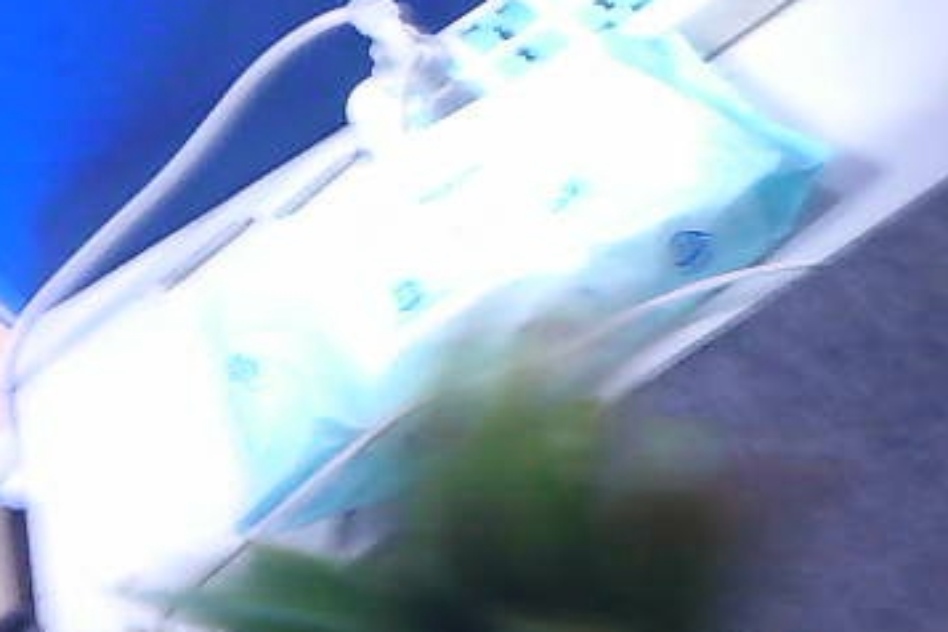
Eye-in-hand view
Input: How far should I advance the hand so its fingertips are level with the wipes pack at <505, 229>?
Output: Still 280 mm.
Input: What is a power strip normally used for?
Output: It is used to plug several electrical devices into one wall outlet.
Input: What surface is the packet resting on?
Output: A bright white surface
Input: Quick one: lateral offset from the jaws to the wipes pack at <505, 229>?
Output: Around 39 mm left.
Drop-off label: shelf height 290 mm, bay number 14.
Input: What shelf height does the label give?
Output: The label gives a shelf height of 290 mm.
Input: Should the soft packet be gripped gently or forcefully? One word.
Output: Gently
